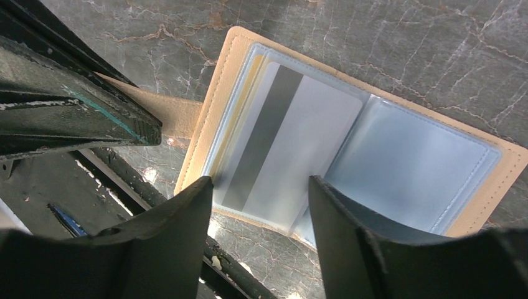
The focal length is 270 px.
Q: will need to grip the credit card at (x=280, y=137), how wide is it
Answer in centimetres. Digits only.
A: 5.6
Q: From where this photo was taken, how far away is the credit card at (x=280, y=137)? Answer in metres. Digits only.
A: 0.145
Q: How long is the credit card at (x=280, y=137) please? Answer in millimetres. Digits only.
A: 85
